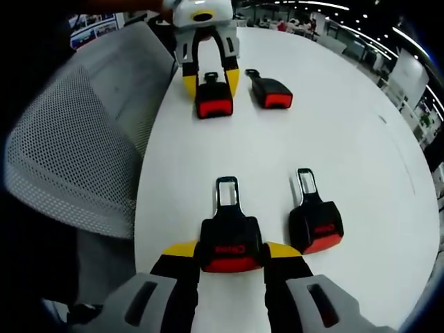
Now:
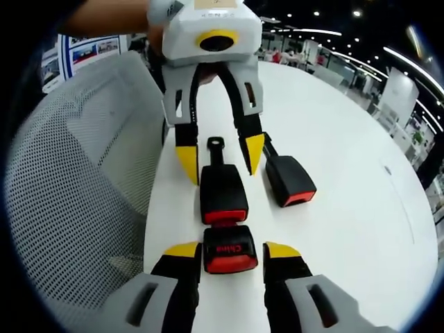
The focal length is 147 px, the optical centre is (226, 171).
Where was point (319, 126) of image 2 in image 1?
[309, 72]
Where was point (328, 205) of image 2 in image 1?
[311, 116]
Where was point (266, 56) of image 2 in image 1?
[271, 26]
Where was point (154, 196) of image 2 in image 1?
[160, 109]
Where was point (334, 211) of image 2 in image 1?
[317, 122]
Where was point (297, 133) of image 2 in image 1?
[285, 72]
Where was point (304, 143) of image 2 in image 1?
[290, 78]
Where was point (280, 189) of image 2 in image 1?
[261, 95]
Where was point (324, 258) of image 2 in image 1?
[309, 153]
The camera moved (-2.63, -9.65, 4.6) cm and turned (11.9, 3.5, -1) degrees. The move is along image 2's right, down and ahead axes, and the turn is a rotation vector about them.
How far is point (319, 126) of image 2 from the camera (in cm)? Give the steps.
Match in image 1: (309, 72)
Lens distortion: too large to triangulate
Depth by eye ≈ 33.8 cm
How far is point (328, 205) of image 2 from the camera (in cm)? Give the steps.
Match in image 1: (311, 116)
Lens distortion: too large to triangulate
Depth by eye ≈ 18.3 cm
